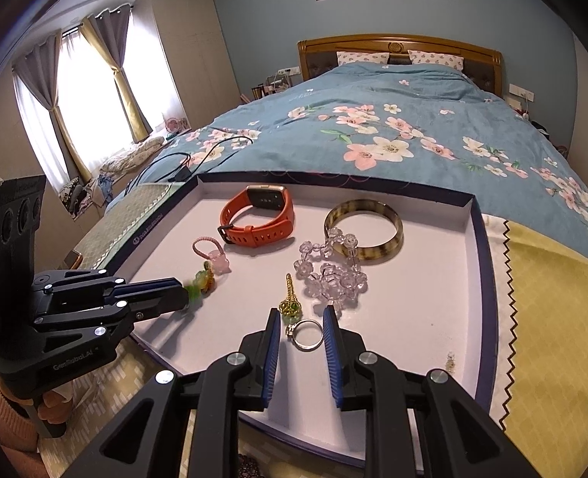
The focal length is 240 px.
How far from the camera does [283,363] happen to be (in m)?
0.121

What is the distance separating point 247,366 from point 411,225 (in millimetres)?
163

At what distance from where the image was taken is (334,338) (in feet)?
0.294

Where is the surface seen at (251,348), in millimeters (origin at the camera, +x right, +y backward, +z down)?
(-18, -87, 44)

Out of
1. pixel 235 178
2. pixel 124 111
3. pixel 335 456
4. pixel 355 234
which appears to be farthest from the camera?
pixel 124 111

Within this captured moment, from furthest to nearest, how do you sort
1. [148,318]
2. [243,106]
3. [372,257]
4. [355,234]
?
[243,106] > [355,234] > [372,257] > [148,318]

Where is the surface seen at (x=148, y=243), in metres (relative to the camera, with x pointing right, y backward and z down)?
(-0.159, -0.222, 0.002)

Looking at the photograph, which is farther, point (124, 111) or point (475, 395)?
point (124, 111)

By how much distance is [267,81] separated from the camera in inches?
84.62

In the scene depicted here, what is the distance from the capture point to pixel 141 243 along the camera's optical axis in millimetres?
214

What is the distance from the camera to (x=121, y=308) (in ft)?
0.349

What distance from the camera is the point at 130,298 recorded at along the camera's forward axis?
4.77 inches

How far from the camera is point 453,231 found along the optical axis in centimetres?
16.2

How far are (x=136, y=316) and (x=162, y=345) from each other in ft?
0.133

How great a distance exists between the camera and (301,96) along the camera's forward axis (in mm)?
947

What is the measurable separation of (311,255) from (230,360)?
0.106 m

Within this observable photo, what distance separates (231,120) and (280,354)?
1.163 m

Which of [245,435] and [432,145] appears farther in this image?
[432,145]

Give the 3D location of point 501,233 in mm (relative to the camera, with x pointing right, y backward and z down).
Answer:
(175, -142, -9)

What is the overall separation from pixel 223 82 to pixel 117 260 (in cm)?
283.1

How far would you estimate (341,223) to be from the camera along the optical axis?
0.629ft

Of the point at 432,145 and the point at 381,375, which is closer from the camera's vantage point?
the point at 381,375

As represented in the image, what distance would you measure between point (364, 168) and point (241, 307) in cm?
31.9
